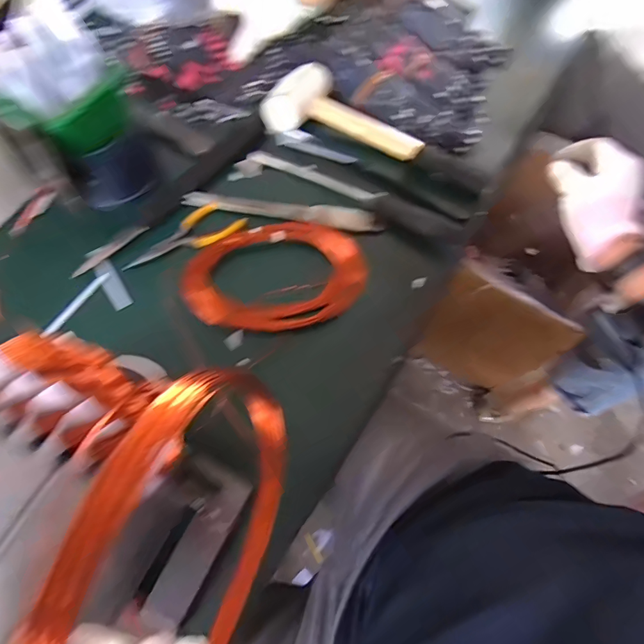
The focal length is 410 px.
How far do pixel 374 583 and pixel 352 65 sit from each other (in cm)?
57.3

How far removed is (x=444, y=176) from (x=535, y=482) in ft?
1.19

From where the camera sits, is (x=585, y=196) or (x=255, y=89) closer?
(x=585, y=196)

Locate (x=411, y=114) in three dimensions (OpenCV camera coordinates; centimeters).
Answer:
(10.2, -23.6, 47.1)

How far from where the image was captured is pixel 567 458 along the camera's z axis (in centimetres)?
108.0

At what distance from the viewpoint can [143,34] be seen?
52.1cm

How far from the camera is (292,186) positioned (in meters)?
0.47

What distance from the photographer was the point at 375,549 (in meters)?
0.43

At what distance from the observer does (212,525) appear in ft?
1.02

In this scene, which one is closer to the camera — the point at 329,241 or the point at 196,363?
the point at 196,363

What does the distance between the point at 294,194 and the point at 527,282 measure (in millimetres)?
894

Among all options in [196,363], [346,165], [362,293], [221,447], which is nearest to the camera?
[221,447]

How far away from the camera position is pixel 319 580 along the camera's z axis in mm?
463

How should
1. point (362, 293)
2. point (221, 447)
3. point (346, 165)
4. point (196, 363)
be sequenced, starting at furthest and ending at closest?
point (346, 165)
point (362, 293)
point (196, 363)
point (221, 447)

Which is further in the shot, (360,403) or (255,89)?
(255,89)

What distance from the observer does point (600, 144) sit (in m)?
0.43

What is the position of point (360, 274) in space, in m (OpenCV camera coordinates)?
(0.039, -0.048, 0.420)

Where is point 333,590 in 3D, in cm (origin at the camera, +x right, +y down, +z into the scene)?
(1.2, 28.5, 43.9)

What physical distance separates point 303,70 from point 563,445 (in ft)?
3.69

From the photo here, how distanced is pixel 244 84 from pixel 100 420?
465 mm

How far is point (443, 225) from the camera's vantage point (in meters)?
0.42

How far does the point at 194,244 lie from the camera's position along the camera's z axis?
434 mm

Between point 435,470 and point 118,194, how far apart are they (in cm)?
48.0
